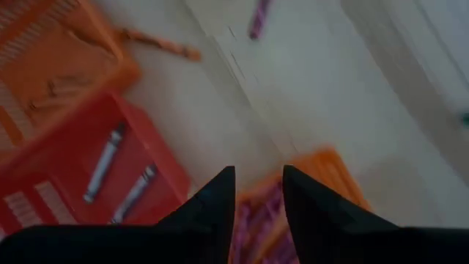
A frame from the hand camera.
- nearest to gripper (the purple crayon near [262, 11] | the orange basket near [66, 61]): The purple crayon
